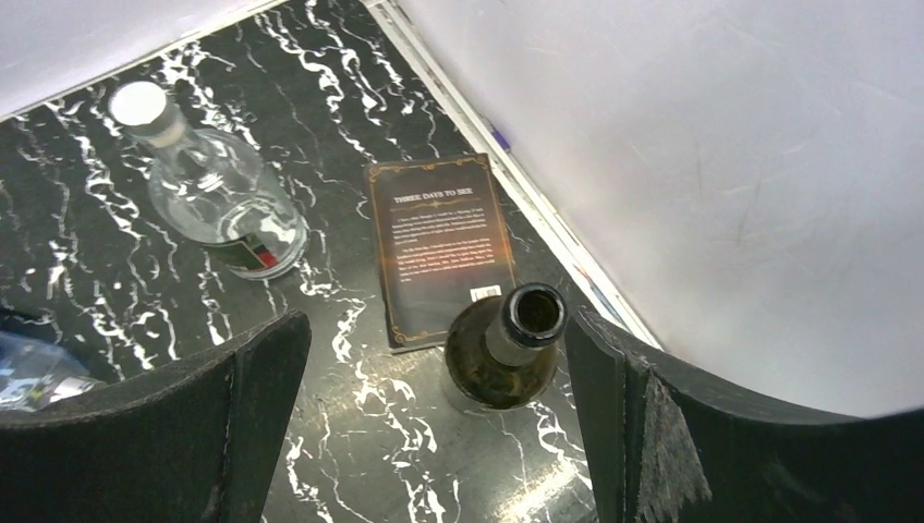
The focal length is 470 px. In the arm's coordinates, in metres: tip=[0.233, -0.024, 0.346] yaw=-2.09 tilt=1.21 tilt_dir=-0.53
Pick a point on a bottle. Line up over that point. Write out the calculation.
Bottle: at (219, 198)
Where the gripper would land: (440, 398)
Error right in the picture: about -0.171 m
Error up in the picture: about 0.140 m
Picture right, in the arm's axes = (cos(yaw), sin(yaw)) = (cos(-2.09), sin(-2.09)) = (-0.496, -0.868)
Picture up, in the arm's axes = (-sin(yaw), cos(yaw)) = (0.868, -0.496)
Move = error right * picture right + error up * picture up = -0.171 * (-0.496, -0.868) + 0.140 * (0.868, -0.496) = (0.206, 0.079) m
Goal = tip + move = (0.233, -0.024) + (0.206, 0.079) = (0.439, 0.055) m
Distance to move = sqrt(0.206^2 + 0.079^2) = 0.221 m
Lined up to begin with (within 0.02 m)? 0.221 >= 0.02, so no
